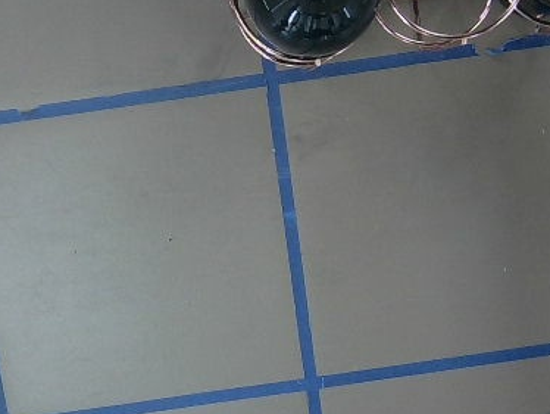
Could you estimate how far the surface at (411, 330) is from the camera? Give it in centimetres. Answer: 53.7 centimetres
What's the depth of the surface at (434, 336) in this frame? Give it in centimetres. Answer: 53.7 centimetres
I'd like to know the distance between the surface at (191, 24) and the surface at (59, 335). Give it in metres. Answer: 0.260 metres
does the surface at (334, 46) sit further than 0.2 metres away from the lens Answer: yes
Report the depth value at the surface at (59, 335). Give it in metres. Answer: 0.537 metres
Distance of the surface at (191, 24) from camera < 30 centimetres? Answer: no
